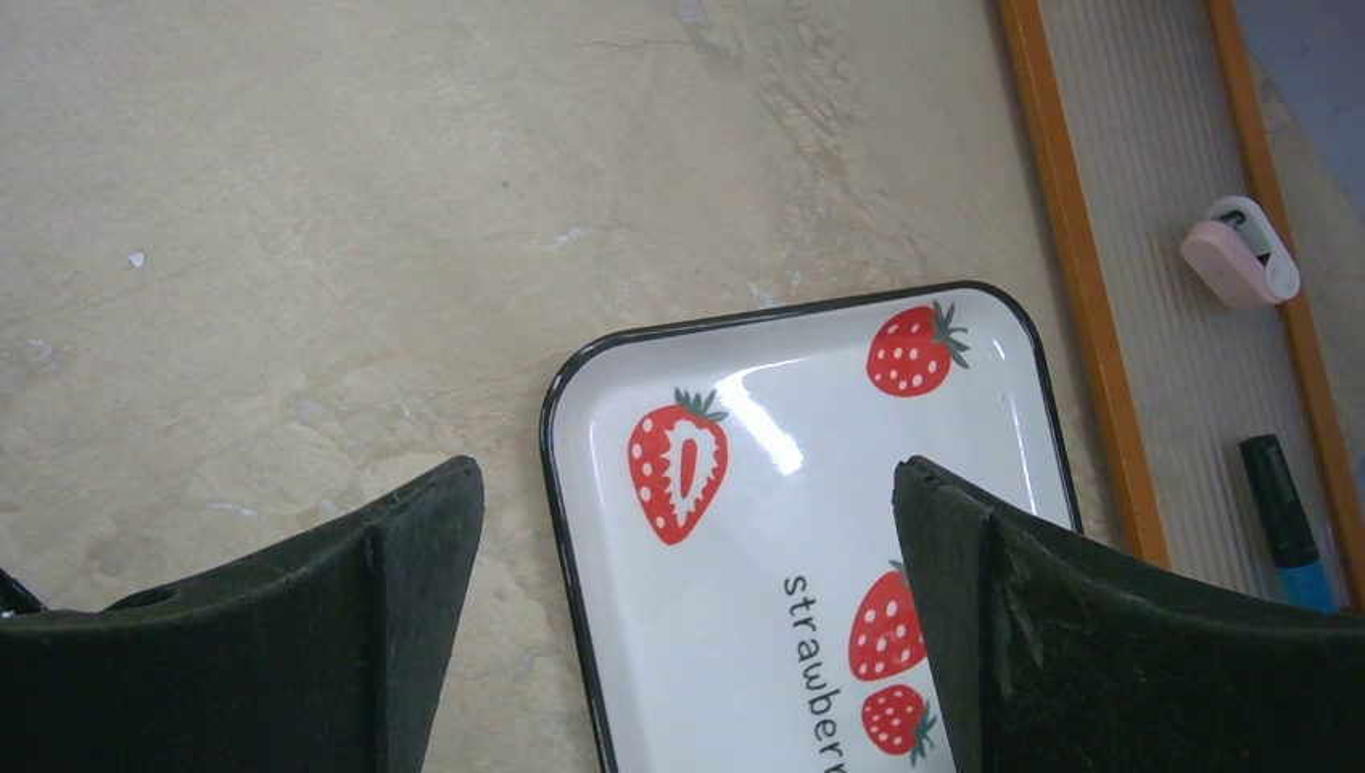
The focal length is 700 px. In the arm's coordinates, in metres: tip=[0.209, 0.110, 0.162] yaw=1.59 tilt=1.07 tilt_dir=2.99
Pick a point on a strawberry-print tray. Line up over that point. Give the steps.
Strawberry-print tray: at (731, 425)
Going straight down, the gripper lands at: (582, 485)
Gap right in the picture ~ 0.068 m
Gap up in the picture ~ 0.028 m
Picture right, in the arm's axes = (cos(yaw), sin(yaw)) = (cos(1.59), sin(1.59)) = (-0.019, 1.000)
Picture up, in the arm's axes = (-sin(yaw), cos(yaw)) = (-1.000, -0.019)
Move = gap right * picture right + gap up * picture up = 0.068 * (-0.019, 1.000) + 0.028 * (-1.000, -0.019) = (-0.029, 0.067) m
Goal = tip + move = (0.209, 0.110) + (-0.029, 0.067) = (0.180, 0.177) m
Distance to move = sqrt((-0.029)**2 + 0.067**2) = 0.073 m
Lined up already (within 0.02 m)? 0.073 >= 0.02, so no
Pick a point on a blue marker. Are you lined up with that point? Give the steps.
Blue marker: at (1296, 556)
Going straight down, the gripper lands at: (582, 485)
Gap right in the picture ~ 0.400 m
Gap up in the picture ~ -0.039 m
Picture right, in the arm's axes = (cos(yaw), sin(yaw)) = (cos(1.59), sin(1.59)) = (-0.019, 1.000)
Picture up, in the arm's axes = (-sin(yaw), cos(yaw)) = (-1.000, -0.019)
Move = gap right * picture right + gap up * picture up = 0.400 * (-0.019, 1.000) + (-0.039) * (-1.000, -0.019) = (0.031, 0.401) m
Goal = tip + move = (0.209, 0.110) + (0.031, 0.401) = (0.240, 0.511) m
Distance to move = sqrt(0.031**2 + 0.401**2) = 0.402 m
Lined up (within 0.02 m)? 0.402 >= 0.02, so no
